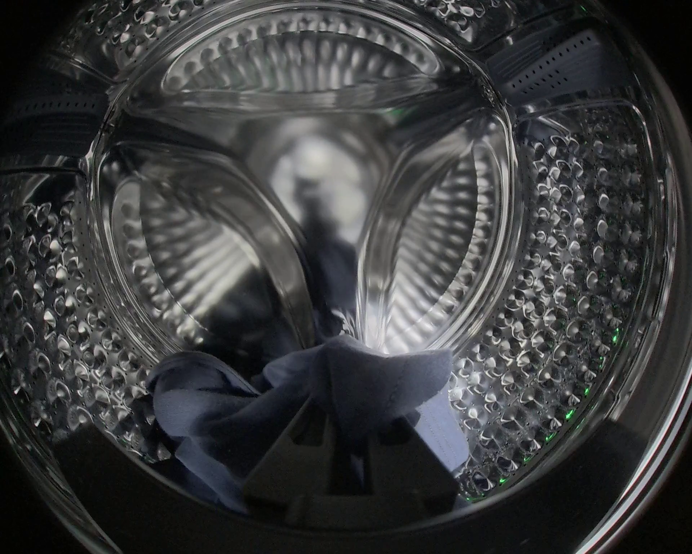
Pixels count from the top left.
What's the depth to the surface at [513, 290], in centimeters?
18.5cm
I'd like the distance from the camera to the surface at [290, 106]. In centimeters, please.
9.7cm
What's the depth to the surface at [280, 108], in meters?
0.097m
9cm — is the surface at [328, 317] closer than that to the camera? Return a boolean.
false
